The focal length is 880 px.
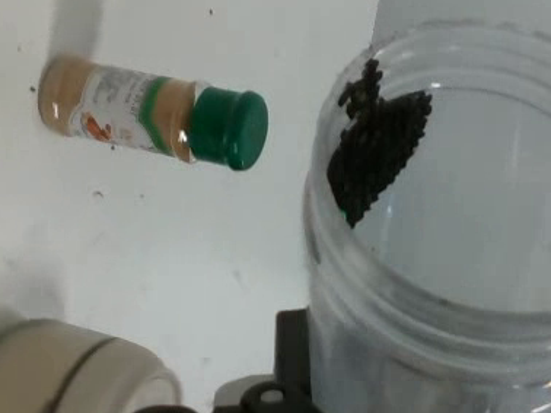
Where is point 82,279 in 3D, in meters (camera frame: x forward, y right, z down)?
(0.476, -0.104, 0.039)

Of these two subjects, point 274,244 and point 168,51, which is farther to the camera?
point 274,244

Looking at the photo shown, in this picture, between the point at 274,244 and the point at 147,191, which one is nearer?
the point at 147,191

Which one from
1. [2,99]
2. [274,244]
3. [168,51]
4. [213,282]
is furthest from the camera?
[274,244]

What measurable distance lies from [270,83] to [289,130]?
64 millimetres

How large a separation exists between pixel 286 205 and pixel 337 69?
5.44 inches

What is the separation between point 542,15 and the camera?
0.919m

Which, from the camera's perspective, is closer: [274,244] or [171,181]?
[171,181]

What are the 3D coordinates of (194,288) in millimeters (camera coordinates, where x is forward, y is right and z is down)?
(611, -56, 57)

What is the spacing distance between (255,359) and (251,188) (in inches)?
6.68

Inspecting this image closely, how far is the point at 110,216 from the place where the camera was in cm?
48.9

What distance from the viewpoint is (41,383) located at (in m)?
0.384

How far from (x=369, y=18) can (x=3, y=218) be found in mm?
522

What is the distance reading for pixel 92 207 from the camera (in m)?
0.471

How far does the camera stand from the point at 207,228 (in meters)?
0.611

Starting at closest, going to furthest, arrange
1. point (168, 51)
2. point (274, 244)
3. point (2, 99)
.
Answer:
point (2, 99) → point (168, 51) → point (274, 244)

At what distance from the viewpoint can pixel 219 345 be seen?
67.2cm

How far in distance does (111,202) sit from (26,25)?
0.122 meters

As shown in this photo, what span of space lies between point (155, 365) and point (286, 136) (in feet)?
1.114

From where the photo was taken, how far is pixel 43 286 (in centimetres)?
44.3

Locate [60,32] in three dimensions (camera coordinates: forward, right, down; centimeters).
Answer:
(41.5, -9.9, -8.0)

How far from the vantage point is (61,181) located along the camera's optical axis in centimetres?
44.1

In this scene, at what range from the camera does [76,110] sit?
40.6 cm
